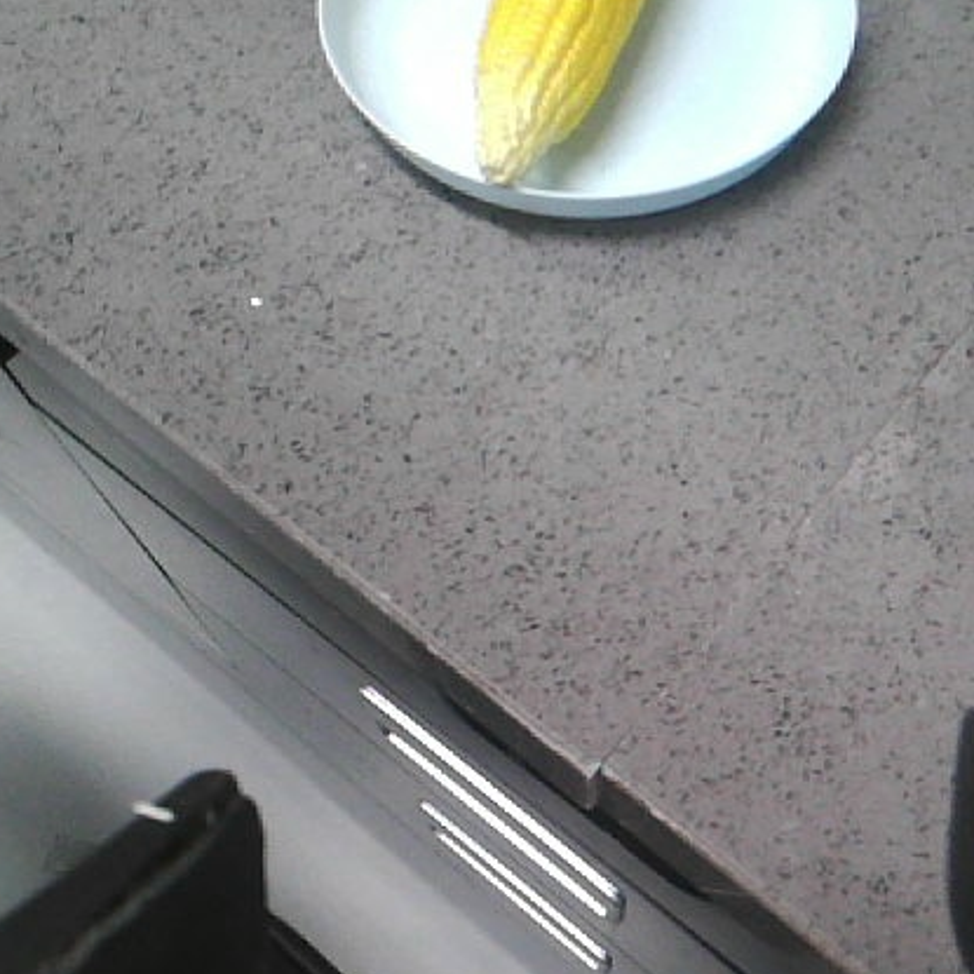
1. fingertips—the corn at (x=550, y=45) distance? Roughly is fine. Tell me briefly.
300 mm, roughly.
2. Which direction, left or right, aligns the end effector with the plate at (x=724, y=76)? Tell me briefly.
Right for the plate at (x=724, y=76).
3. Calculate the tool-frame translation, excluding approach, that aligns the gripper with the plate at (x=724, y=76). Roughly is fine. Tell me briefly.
You'd move 40 mm to the right and 77 mm up.
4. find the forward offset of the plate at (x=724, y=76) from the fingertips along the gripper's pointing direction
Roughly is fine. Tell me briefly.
Still 336 mm.
